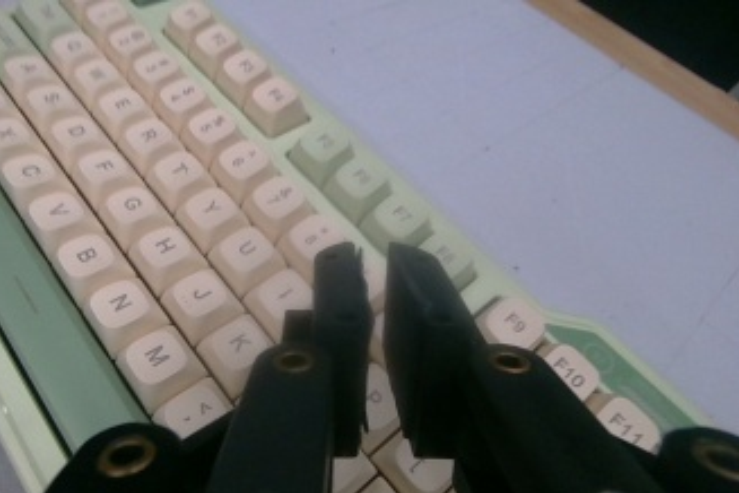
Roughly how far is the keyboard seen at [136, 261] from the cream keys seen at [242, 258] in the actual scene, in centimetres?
3.1 centimetres
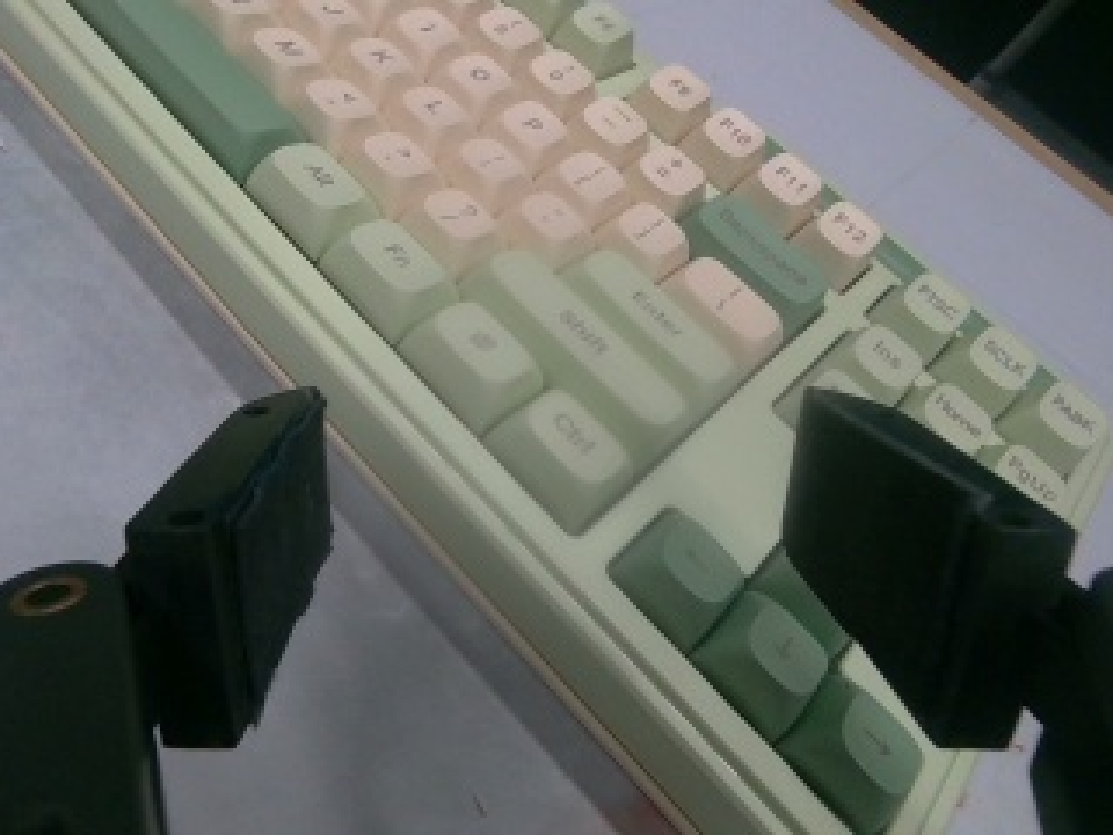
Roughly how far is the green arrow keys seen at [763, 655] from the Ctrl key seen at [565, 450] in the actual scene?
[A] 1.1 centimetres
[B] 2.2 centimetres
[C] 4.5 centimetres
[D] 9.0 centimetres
[C] 4.5 centimetres
